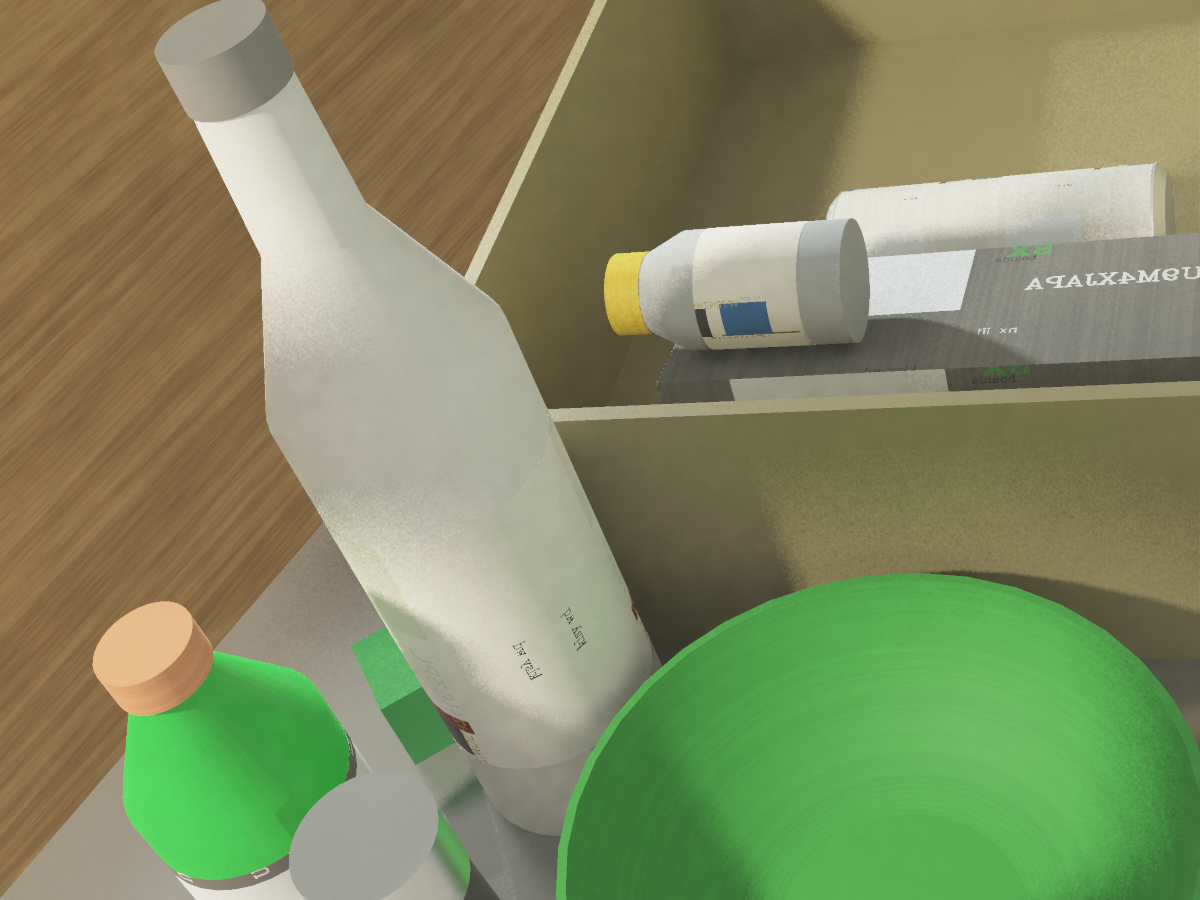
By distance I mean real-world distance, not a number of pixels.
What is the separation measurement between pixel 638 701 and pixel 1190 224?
334 millimetres

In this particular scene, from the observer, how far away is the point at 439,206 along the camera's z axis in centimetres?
108.0

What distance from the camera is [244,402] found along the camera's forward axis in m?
0.98

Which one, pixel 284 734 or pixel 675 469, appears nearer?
pixel 284 734

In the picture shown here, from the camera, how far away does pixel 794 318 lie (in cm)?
59.6

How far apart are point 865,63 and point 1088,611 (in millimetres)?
402

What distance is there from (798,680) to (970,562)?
0.225 ft

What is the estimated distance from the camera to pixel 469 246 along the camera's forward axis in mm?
1110

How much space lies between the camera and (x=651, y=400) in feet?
2.45

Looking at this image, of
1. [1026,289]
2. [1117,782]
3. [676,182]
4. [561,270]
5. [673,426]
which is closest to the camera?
[1117,782]

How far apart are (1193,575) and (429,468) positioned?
244 mm

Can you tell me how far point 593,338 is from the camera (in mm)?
742

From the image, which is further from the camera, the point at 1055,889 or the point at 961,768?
the point at 961,768

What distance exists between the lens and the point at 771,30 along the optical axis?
0.91m

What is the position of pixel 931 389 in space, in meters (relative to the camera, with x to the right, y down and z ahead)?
(0.113, -0.021, 0.592)

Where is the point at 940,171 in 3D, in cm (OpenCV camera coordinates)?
(15.7, -12.8, 80.1)

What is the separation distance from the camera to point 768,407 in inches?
21.42
